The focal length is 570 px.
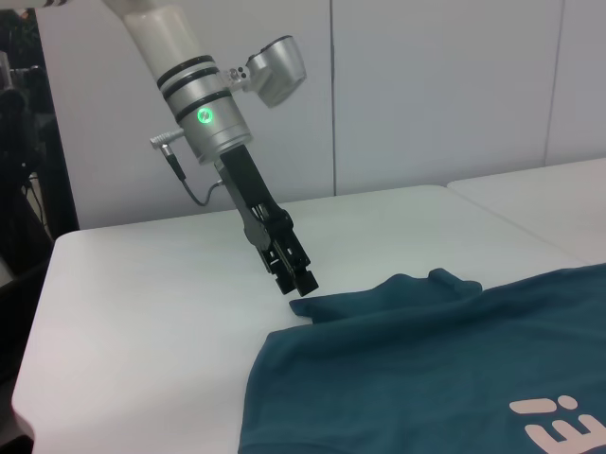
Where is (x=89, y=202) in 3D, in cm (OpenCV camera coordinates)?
(-32.2, -3.9, 85.1)

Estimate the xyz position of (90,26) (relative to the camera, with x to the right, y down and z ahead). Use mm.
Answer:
(-289, -270, 768)

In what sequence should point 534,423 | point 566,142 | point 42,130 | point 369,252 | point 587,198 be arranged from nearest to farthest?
1. point 534,423
2. point 369,252
3. point 587,198
4. point 566,142
5. point 42,130

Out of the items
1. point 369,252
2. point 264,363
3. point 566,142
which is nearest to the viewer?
point 264,363

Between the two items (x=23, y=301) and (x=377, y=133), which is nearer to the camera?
(x=23, y=301)

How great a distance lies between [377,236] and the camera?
75.3 cm

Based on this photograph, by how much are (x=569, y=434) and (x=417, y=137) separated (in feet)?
2.024

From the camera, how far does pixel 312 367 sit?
48.3 centimetres

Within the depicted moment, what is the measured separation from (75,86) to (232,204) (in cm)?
27.6

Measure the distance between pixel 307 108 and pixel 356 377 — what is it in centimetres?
51.6

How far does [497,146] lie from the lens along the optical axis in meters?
0.986

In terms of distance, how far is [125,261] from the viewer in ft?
2.341

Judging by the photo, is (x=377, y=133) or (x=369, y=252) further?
(x=377, y=133)

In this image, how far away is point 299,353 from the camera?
49.2cm

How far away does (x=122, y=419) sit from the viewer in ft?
1.456

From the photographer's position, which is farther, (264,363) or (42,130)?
(42,130)

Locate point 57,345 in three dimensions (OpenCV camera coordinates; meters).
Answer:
(-0.235, 0.109, 0.542)

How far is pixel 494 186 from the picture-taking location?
3.029ft

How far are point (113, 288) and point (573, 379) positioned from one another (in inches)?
18.56

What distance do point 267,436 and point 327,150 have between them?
22.68 inches

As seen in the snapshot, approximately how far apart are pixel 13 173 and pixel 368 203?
1.106 meters

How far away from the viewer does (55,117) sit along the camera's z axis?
81.9 cm

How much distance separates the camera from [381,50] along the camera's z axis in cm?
87.9
